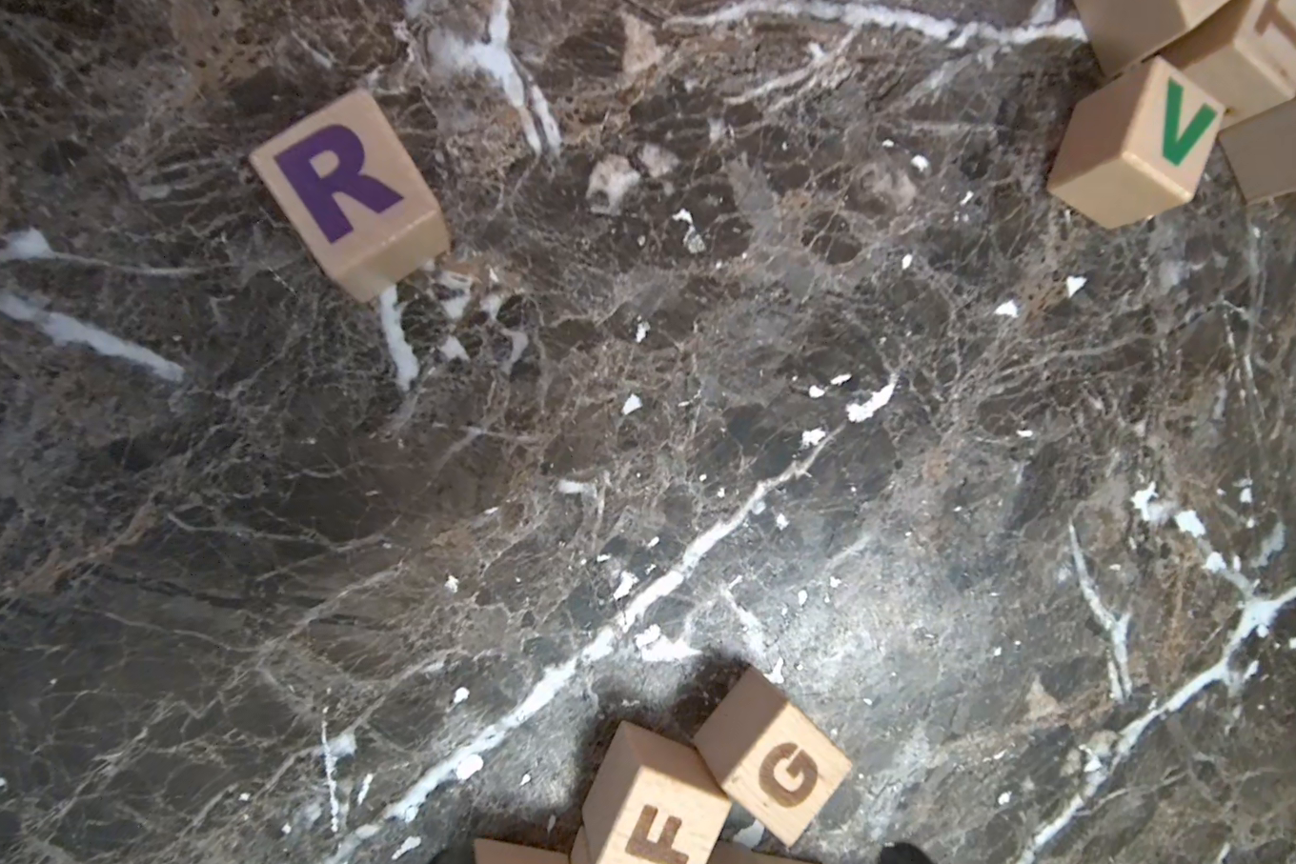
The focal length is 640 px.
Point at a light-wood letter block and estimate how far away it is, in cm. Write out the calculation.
Position in the image: (336, 168)
Edges: (299, 233), (410, 161)
Size in pixels = sqrt((410 - 299)**2 + (233 - 161)**2) = 132 px
True size ~ 2.9 cm
Distance = focal length * true size / size in pixels = 640 * 2.9 / 132 = 14.1 cm
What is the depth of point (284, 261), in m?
0.167
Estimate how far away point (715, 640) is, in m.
0.205
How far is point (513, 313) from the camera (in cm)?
18.1
